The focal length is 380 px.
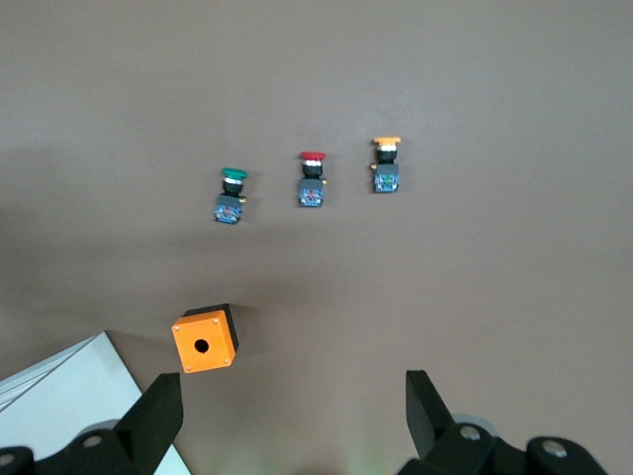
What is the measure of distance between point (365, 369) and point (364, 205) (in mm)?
274

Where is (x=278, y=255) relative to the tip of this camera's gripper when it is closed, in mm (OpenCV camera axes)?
(-52, -34, 437)

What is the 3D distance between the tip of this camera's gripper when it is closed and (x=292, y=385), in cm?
51.5

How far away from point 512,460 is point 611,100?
643mm

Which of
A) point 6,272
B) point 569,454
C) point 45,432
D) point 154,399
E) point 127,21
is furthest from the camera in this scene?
point 6,272

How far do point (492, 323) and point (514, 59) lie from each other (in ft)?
1.316

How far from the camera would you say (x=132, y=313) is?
61.9 cm

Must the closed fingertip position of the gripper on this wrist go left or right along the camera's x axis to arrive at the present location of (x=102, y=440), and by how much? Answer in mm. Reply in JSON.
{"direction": "left", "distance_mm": 48}

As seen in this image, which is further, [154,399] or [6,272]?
[6,272]

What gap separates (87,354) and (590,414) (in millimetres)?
824

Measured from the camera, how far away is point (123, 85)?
55.3cm

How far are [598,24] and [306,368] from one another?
26.40 inches

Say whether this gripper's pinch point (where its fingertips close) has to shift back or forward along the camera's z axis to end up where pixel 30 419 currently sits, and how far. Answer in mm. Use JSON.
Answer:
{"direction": "forward", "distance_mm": 266}

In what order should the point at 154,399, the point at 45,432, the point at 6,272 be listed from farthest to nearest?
the point at 6,272 > the point at 45,432 > the point at 154,399

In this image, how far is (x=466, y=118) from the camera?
559 mm

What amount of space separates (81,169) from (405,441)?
69.2 centimetres

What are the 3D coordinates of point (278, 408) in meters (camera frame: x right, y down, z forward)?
(-0.069, 0.289, 0.651)

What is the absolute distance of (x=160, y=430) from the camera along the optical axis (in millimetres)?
131

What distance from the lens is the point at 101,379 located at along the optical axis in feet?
1.848

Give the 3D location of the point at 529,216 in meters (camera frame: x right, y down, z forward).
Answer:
(0.325, -0.035, 0.587)

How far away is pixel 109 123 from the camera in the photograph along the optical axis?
1.847 ft

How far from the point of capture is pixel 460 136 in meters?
0.564

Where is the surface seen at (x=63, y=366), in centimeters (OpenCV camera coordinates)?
(-34.2, 17.1, 50.8)

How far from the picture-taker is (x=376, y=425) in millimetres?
657

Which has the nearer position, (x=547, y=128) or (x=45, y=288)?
(x=547, y=128)

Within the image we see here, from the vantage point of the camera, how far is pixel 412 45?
1.772 ft

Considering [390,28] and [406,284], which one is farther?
[406,284]
